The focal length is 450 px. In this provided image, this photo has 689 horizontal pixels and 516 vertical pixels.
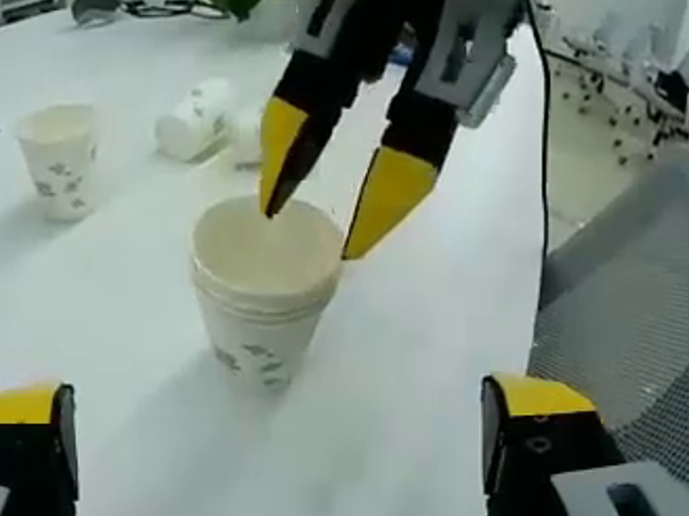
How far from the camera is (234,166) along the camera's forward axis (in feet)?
1.43

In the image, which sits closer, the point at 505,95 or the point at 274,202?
the point at 274,202

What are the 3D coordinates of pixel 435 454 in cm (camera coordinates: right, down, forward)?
(5.9, 12.1, 25.1)

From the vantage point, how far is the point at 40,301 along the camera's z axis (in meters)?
0.27

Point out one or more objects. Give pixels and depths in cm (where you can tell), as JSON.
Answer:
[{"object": "grey mesh chair", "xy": [685, 307]}, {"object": "single upright cup", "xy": [59, 160], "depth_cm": 28.2}]

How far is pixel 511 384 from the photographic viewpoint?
0.11 metres

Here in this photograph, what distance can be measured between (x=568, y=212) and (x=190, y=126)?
211.4 cm

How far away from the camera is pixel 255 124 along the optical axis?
1.329ft

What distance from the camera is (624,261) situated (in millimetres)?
346

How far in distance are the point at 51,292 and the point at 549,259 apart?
44.0cm

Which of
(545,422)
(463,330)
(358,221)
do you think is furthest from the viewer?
(463,330)

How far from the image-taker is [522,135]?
24.99 inches

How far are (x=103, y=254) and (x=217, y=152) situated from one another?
0.603ft

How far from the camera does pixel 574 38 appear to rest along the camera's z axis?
395.7 centimetres

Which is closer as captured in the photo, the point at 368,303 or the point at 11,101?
the point at 368,303

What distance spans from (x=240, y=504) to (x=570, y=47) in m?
5.12

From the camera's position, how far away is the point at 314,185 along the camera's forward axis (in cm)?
43.6

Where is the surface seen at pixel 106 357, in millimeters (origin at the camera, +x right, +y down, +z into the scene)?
(-147, 69, 250)
